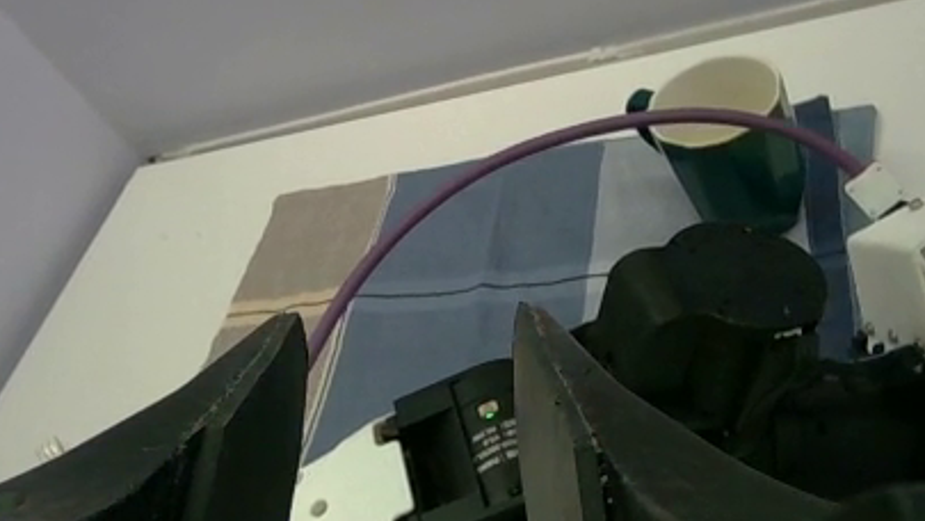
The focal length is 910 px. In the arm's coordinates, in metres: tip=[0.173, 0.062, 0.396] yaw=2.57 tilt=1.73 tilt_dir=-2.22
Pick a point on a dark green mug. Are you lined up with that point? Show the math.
Dark green mug: at (725, 135)
Where the gripper would land, going straight down: below the picture
Error right in the picture ≈ 0.061 m
Error up in the picture ≈ 0.328 m
Picture right, in the arm's axes = (cos(yaw), sin(yaw)) = (cos(2.57), sin(2.57)) = (-0.841, 0.541)
Picture up, in the arm's axes = (-sin(yaw), cos(yaw)) = (-0.541, -0.841)
Move = error right · picture right + error up · picture up = 0.061 · (-0.841, 0.541) + 0.328 · (-0.541, -0.841) = (-0.229, -0.243) m
Target = tip + move = (0.173, 0.062) + (-0.229, -0.243) = (-0.056, -0.181) m
Distance to move = √((-0.229)² + (-0.243)²) = 0.334 m
Lined up (within 0.02 m)? 0.334 ≥ 0.02, so no
